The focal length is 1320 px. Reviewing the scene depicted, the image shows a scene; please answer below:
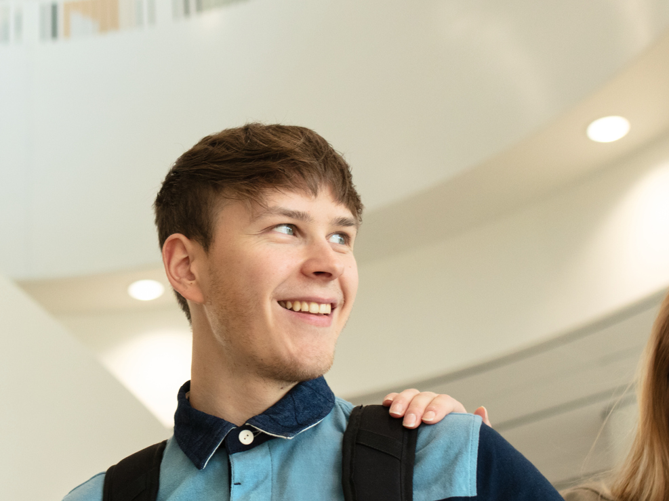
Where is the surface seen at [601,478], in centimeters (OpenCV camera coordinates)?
(41, 35, 213)

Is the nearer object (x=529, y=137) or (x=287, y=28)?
(x=529, y=137)

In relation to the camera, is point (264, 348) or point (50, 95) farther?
point (50, 95)

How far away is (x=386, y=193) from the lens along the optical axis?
663cm

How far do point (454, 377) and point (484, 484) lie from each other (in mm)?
5482

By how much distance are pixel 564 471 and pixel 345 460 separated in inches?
251

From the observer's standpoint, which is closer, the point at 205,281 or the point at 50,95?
the point at 205,281

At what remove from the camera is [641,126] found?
621 cm

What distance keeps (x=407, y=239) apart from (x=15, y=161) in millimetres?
2333

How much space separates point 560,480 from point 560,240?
1.60 m

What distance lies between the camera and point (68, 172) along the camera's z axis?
7.51 meters

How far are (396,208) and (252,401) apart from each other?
5.22 meters

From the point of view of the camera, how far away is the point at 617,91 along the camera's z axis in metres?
5.85

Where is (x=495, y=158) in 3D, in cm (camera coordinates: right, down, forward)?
(73, -43, 628)

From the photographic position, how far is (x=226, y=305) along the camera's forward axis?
1.48 metres

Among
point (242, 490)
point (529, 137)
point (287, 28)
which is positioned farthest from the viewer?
point (287, 28)

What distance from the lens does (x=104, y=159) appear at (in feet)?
24.5

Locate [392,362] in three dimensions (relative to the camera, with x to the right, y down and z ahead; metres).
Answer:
(0.29, 0.58, 6.99)

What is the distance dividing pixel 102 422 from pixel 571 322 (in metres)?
2.29

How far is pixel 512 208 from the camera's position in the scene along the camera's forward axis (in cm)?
687

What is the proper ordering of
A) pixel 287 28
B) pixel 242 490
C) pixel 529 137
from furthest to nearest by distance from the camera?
pixel 287 28, pixel 529 137, pixel 242 490

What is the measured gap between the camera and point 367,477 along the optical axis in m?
1.35

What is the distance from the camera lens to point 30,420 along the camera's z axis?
5.27 metres
